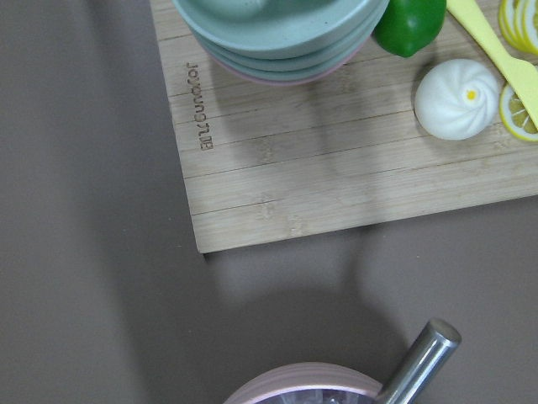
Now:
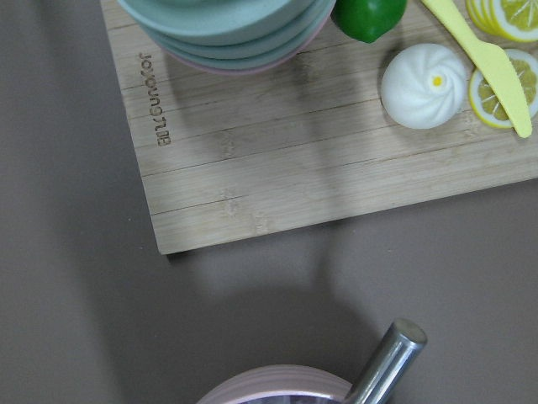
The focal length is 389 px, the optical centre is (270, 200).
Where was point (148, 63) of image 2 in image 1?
[194, 72]
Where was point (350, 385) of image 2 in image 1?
[379, 383]
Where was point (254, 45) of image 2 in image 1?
[305, 59]
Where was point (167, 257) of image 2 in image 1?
[204, 256]
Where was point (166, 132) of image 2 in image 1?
[209, 137]
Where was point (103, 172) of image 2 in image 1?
[147, 174]
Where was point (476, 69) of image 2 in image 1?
[507, 84]
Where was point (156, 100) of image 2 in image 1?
[201, 107]
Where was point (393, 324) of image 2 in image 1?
[429, 323]
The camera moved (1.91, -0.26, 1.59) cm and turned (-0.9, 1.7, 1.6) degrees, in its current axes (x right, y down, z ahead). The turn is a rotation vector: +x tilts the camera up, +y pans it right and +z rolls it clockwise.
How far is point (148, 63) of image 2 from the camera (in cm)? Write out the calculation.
In image 1: (194, 72)
Lens distortion: small
With the camera's turn undone = (194, 72) rotated by (0.9, -1.7, -1.6) degrees = (178, 67)
Disparity in x = 178 - 148 = 30 px
Pixels from centre = 178 - 270 = -92 px
Depth = (focal length · move right - pixels from centre · move ahead) / disparity = (389 · 1.91 - (-92) · 1.59) / 30 = (742.99 - (-146.28)) / 30 = 889.27 / 30 = 29.6 cm
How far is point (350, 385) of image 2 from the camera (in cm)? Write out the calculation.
In image 1: (379, 383)
Lens distortion: small
With the camera's turn undone = (379, 383) rotated by (0.9, -1.7, -1.6) degrees = (371, 371)
Disparity in x = 371 - 350 = 21 px
Pixels from centre = 371 - 270 = 101 px
Depth = (focal length · move right - pixels from centre · move ahead) / disparity = (389 · 1.91 - 101 · 1.59) / 21 = (742.99 - 160.59) / 21 = 582.4 / 21 = 27.7 cm
